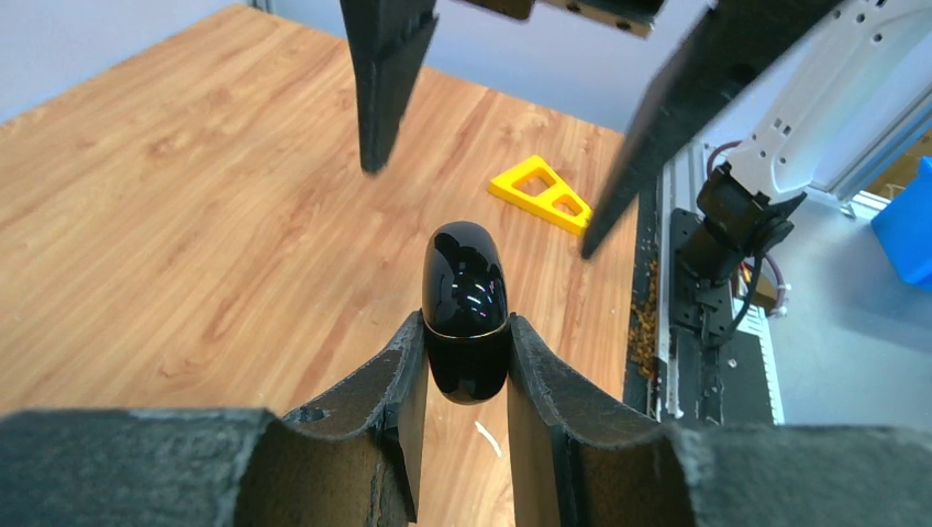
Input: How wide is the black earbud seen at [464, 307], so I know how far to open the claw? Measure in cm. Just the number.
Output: 2
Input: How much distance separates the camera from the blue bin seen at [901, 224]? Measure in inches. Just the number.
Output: 26
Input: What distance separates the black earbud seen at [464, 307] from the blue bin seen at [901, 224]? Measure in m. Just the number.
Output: 0.82
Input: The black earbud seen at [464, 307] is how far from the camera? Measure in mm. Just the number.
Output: 118
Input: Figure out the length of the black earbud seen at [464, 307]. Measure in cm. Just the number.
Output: 5
